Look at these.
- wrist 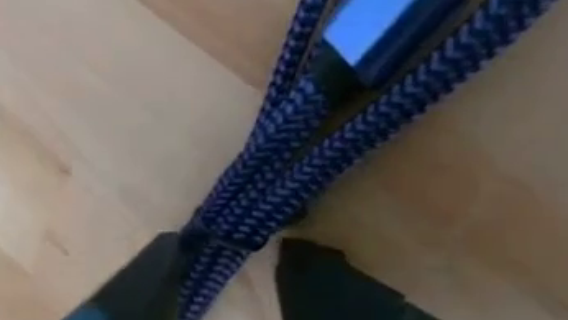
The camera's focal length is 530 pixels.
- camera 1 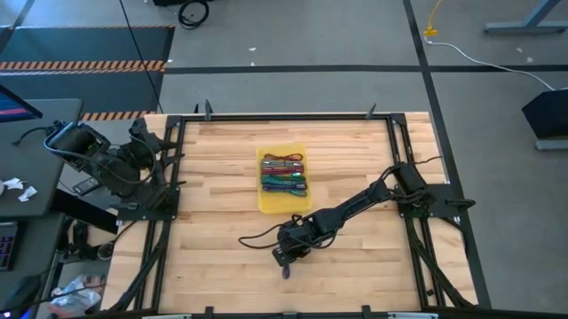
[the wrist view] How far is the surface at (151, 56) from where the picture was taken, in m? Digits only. 0.085
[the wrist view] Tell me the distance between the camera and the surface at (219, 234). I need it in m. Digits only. 0.093
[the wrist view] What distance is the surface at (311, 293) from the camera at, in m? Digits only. 0.085
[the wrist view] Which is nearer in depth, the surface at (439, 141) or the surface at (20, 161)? surface at (439, 141)
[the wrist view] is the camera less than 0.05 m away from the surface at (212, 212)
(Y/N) N.
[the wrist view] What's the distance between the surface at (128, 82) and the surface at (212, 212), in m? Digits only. 0.027
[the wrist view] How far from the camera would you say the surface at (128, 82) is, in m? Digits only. 0.087
